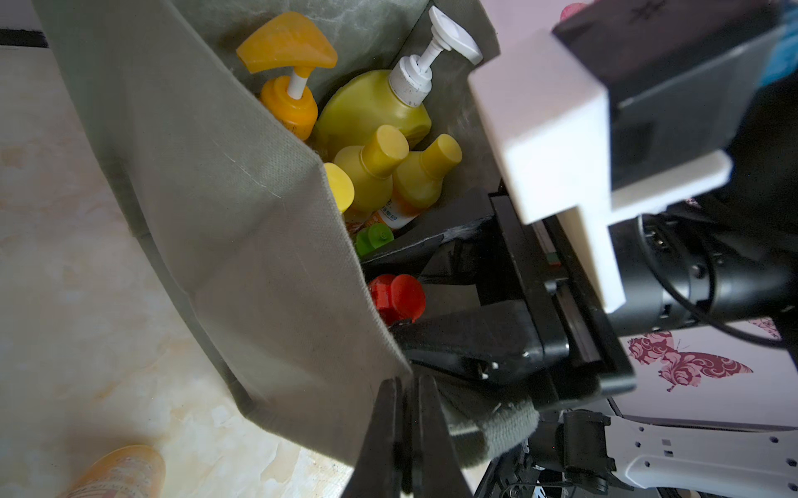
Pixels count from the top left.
Query: Can you tell which is nearer the fingertips, the orange pump bottle at pixel (289, 103) or the white pump at pixel (370, 113)?
1. the orange pump bottle
2. the white pump
Result: 1.
